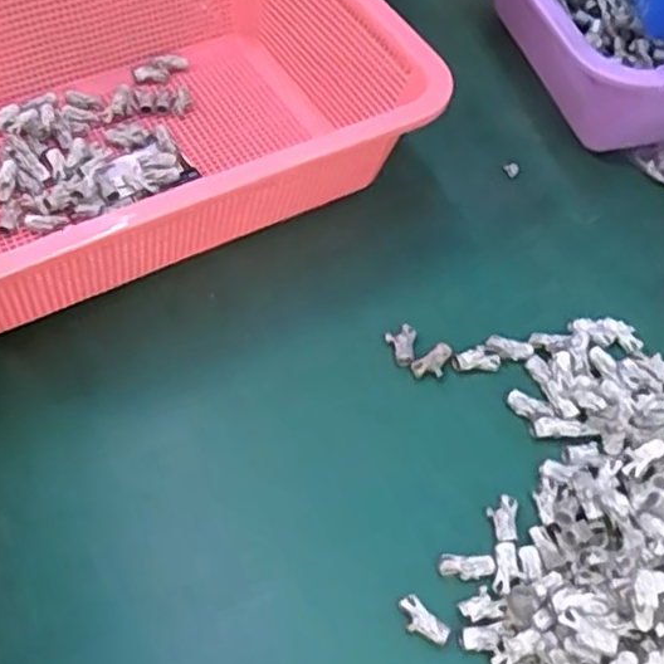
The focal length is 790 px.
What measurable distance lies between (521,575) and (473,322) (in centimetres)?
13.0

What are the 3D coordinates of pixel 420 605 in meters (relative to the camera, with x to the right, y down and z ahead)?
(0.036, 0.112, 0.329)

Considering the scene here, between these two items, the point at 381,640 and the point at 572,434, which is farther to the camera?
the point at 572,434

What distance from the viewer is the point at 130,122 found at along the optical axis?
0.468m

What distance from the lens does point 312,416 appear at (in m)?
0.380

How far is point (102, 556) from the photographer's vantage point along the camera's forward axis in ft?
1.092

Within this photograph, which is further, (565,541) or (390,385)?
(390,385)

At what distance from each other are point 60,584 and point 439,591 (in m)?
0.159

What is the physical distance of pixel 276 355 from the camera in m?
0.397

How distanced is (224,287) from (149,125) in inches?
5.02

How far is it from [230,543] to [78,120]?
273mm

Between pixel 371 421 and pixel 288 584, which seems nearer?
pixel 288 584

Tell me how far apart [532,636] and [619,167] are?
1.017 feet

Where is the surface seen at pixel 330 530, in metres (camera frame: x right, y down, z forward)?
(-0.001, 0.088, 0.352)

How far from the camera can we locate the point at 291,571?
0.340m

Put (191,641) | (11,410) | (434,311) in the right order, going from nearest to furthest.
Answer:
(191,641) < (11,410) < (434,311)

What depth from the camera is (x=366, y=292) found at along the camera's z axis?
0.424 m

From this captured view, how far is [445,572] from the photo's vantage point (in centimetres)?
34.2

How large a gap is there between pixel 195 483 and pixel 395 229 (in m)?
0.184

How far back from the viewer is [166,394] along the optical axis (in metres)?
0.379

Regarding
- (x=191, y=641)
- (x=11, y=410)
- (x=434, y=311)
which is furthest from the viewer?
(x=434, y=311)

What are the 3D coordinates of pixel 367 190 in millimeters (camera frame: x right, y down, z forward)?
(21, -82, 459)

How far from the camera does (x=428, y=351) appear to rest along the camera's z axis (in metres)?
0.403
